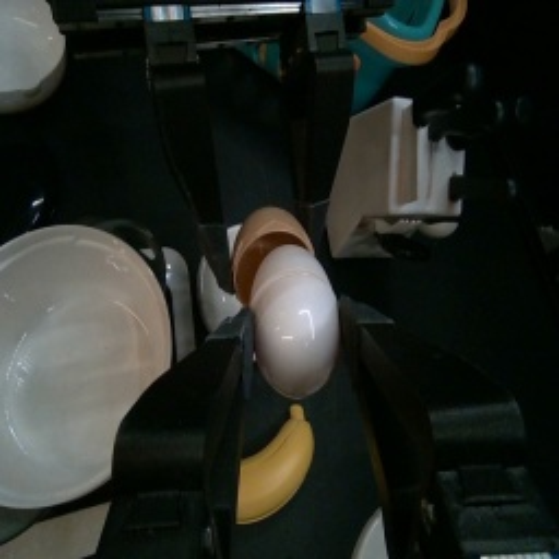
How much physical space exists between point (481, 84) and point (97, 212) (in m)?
0.314

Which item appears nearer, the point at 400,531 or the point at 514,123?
the point at 400,531

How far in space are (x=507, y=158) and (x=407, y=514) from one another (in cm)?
51.9

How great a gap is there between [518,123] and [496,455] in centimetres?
22.0

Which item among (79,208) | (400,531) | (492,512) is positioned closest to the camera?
(492,512)

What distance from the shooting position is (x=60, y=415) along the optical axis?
219 mm

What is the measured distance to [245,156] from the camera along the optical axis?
0.388 meters

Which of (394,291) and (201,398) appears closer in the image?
(201,398)

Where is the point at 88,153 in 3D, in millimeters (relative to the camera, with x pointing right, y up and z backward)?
(-189, 94, -337)

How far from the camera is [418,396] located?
0.077 meters

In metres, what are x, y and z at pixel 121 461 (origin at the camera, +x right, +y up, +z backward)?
(-0.033, -0.028, -0.071)

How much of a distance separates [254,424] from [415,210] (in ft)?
0.616

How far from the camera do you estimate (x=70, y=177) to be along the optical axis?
0.324 m

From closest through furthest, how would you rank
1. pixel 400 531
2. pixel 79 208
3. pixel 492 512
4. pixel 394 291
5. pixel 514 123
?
1. pixel 492 512
2. pixel 400 531
3. pixel 514 123
4. pixel 79 208
5. pixel 394 291

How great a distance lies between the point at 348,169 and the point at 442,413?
279 millimetres

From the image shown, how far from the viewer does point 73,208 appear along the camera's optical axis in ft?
1.031

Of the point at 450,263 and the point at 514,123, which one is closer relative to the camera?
the point at 514,123

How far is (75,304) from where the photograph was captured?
24.1 centimetres

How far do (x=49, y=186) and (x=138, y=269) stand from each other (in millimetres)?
135

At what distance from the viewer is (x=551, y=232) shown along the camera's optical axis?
1.493 feet

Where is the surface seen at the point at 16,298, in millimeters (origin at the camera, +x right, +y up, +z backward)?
(-165, -8, -214)

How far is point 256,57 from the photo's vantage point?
1.345ft

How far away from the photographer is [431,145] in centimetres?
26.2
